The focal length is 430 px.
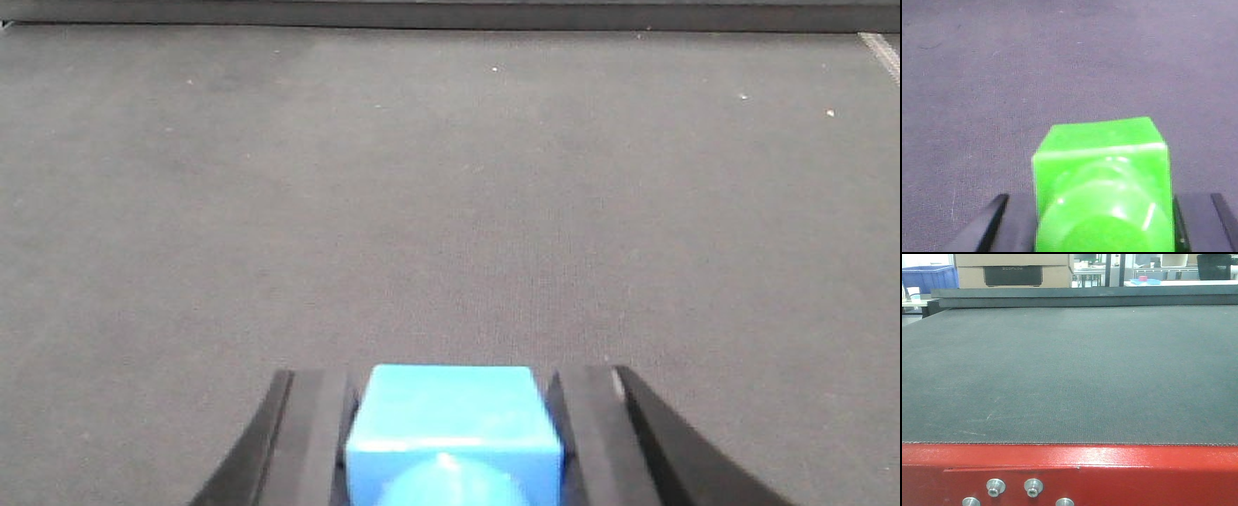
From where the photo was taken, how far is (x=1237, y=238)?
0.095 meters

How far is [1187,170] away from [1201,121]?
103 mm

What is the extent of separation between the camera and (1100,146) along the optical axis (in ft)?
0.351

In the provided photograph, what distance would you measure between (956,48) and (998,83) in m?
0.132

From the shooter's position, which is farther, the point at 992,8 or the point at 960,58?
the point at 992,8

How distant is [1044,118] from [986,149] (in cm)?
9.6

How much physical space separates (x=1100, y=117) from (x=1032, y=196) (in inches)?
20.99

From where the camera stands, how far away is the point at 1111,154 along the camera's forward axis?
0.344ft

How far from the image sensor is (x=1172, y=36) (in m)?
0.805

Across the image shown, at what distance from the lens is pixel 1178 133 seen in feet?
2.021

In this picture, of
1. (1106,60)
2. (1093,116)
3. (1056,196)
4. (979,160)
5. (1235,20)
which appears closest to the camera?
(1056,196)

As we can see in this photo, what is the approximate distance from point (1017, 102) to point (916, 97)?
15.3 centimetres

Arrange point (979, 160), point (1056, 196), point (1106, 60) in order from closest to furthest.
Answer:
1. point (1056, 196)
2. point (979, 160)
3. point (1106, 60)

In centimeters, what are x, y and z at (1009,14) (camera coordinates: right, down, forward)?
(-12.0, -22.0, 86.3)

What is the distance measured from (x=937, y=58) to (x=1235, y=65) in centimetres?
51.1

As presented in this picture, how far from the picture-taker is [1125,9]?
34.50 inches

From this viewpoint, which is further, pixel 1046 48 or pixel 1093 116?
pixel 1046 48

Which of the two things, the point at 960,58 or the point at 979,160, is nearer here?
the point at 979,160

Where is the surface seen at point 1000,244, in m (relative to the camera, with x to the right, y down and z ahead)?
(-0.015, 0.026, 0.101)

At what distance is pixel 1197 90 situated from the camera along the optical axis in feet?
2.255

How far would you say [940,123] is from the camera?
2.110 feet

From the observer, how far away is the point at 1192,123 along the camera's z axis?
629 millimetres

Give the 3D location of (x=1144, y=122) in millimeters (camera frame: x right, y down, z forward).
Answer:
(22, -1, 126)
